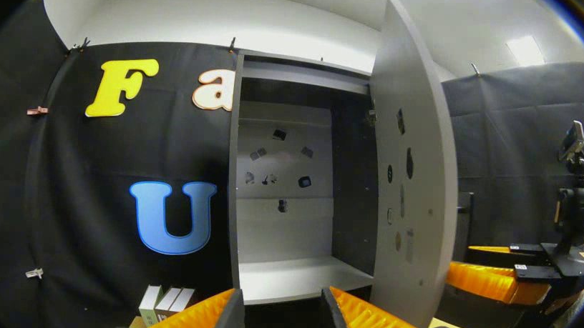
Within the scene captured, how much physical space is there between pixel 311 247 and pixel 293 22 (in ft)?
4.699

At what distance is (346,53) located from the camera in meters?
1.264

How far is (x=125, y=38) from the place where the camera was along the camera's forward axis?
32.17 inches

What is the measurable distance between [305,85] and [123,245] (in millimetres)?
911

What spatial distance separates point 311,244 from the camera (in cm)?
78.4

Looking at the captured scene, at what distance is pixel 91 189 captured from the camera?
63.9cm

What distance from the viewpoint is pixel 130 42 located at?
787 millimetres

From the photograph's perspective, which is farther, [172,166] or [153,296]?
[172,166]

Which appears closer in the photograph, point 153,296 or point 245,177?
point 153,296

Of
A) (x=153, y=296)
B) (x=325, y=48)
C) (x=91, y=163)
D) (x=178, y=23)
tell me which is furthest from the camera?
(x=325, y=48)

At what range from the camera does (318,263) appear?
0.684 metres

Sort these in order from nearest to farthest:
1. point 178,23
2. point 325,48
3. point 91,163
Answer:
point 91,163 < point 178,23 < point 325,48

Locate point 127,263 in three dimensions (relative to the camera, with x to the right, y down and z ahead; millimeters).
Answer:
(-653, 433, 651)

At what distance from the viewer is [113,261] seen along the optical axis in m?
0.622

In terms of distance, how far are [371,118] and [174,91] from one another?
0.804 meters

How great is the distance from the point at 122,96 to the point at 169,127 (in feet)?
0.959

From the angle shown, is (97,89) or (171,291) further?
(97,89)

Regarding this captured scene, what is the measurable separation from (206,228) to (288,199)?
36.7cm

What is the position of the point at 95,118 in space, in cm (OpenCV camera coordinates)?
(-81.4, -24.1, 68.3)

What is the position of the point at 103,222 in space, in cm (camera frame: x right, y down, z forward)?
(-73.3, 24.1, 64.1)

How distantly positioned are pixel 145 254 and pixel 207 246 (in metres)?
0.268

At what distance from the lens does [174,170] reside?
827mm

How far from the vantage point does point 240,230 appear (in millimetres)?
717
